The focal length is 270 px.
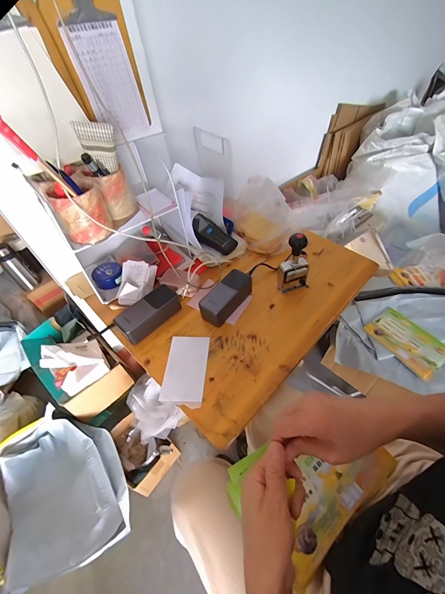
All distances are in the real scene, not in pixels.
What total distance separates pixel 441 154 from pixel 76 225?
1558 millimetres

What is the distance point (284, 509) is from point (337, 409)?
4.16 inches

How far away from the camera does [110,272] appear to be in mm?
660

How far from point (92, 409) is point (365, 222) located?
1.259 m

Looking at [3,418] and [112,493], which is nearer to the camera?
[112,493]

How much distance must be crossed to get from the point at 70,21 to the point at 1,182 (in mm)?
303

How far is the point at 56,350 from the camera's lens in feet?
2.529

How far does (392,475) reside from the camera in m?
0.392

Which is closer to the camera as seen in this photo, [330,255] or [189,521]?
[189,521]

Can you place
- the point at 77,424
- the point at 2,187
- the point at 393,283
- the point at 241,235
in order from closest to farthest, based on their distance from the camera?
the point at 2,187, the point at 241,235, the point at 77,424, the point at 393,283

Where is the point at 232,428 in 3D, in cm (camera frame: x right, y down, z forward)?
(1.9, 21.6, 43.5)

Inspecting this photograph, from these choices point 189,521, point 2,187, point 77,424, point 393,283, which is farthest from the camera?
point 393,283

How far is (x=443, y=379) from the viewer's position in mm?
690

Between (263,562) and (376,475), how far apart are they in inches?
10.63

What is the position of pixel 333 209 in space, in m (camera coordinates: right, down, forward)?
(0.469, -0.365, 1.083)

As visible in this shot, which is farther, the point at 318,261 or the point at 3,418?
the point at 3,418

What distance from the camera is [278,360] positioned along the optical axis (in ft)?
1.649

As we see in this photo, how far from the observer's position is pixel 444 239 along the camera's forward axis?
1.041 meters

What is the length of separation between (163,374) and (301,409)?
11.83 inches

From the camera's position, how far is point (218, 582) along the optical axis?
0.347m

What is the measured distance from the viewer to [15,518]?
2.501 ft

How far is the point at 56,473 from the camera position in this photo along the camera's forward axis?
0.860m

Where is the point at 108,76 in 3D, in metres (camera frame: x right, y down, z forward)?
(-0.219, -0.431, 0.544)
